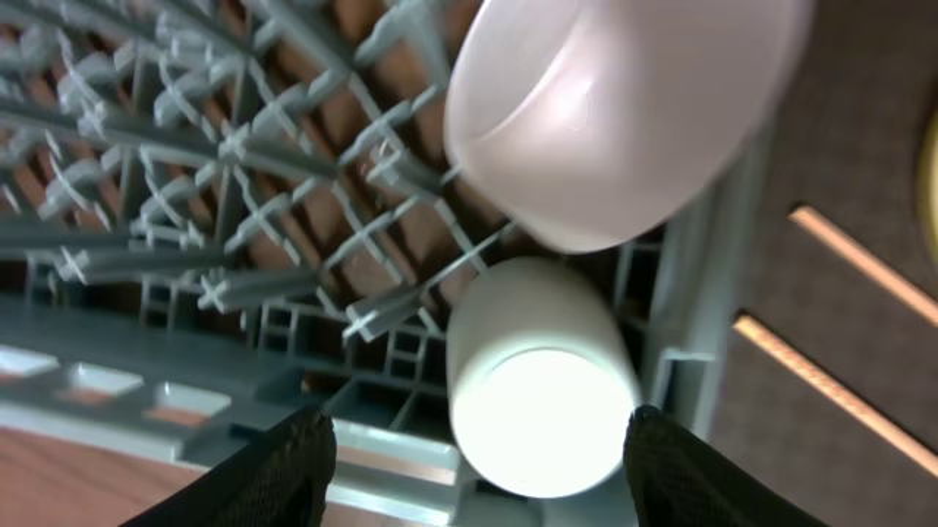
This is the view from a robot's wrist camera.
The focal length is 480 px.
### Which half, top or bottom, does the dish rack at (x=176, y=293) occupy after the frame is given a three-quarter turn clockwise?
bottom

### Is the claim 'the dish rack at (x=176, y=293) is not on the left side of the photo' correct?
no

